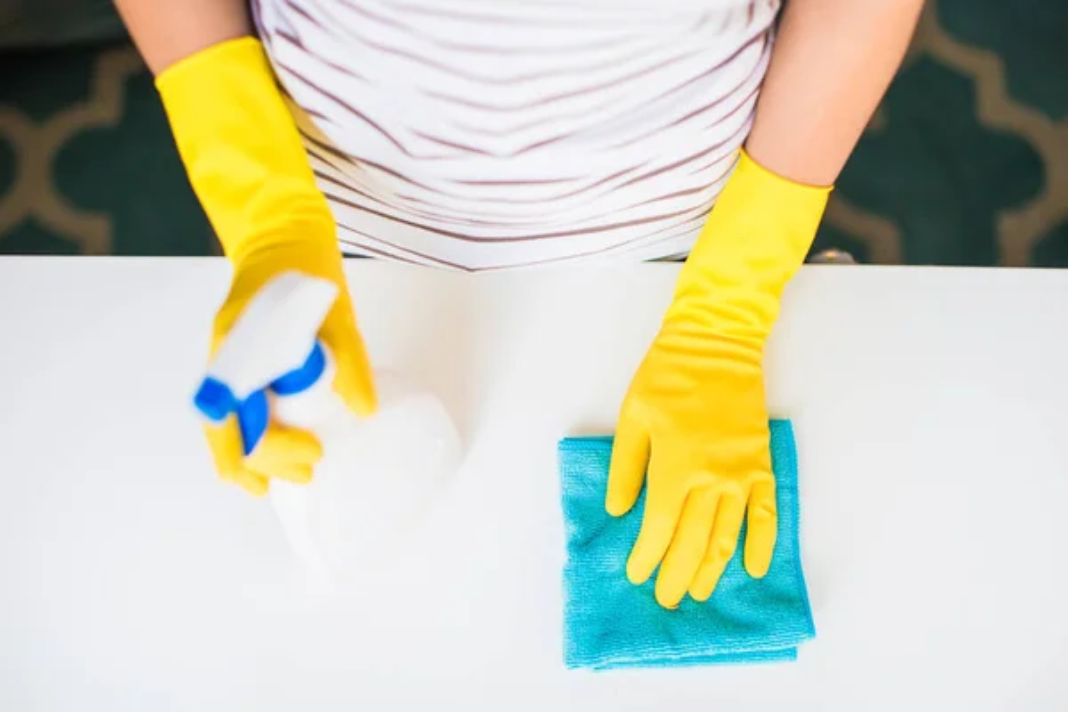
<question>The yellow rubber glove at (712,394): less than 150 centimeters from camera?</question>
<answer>Yep.</answer>
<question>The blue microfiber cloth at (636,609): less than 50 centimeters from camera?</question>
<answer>Nope.</answer>
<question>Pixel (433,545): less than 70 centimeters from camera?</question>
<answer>Nope.</answer>
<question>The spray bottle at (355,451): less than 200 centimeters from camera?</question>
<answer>Yep.</answer>
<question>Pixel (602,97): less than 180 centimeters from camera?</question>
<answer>Yep.</answer>
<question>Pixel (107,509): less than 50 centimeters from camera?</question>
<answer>Nope.</answer>
